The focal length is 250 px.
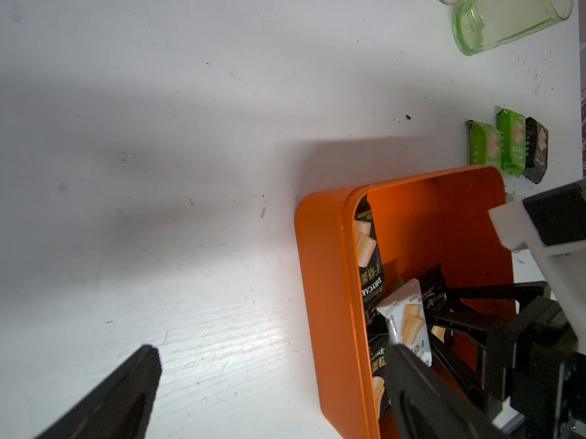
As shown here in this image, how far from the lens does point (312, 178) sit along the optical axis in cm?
20.2

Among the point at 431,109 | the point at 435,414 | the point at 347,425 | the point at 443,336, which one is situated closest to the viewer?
the point at 435,414

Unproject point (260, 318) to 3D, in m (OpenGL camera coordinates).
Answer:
(-0.024, -0.067, -0.180)

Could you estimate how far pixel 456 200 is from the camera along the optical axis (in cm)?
26.5

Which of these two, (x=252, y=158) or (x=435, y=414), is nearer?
(x=435, y=414)

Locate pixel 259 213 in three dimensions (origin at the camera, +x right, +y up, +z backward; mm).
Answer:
(-25, 4, -178)

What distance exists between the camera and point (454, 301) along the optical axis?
24.7cm

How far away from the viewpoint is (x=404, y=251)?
0.26 m

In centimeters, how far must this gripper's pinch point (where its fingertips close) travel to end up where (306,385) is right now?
13.0

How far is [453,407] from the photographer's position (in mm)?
68

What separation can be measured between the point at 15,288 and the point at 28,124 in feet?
0.26

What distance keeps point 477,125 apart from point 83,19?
381 millimetres

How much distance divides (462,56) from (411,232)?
21.9 cm

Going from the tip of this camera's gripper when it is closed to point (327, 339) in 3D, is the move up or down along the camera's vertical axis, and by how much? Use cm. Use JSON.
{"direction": "down", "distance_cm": 3.1}

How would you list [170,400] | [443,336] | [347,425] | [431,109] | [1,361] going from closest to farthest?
[1,361] < [170,400] < [347,425] < [443,336] < [431,109]

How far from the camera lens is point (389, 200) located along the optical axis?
24.6 centimetres

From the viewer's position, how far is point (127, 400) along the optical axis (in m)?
0.07

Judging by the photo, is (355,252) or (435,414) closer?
(435,414)

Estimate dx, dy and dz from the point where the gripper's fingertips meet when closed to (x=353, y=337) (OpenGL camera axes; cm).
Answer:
(4.3, -1.7, -5.5)

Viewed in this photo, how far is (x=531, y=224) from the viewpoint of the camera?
15.9 cm

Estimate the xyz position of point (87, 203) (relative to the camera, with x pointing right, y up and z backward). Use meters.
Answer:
(-0.114, 0.008, -0.127)

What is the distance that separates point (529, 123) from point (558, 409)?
14.75 inches

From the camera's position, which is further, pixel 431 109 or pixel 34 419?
pixel 431 109

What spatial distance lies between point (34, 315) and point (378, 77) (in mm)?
301

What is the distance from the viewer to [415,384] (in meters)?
0.08

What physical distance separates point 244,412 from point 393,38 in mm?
335

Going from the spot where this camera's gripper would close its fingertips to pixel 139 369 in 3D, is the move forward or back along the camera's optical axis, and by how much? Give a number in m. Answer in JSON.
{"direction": "back", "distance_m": 0.018}
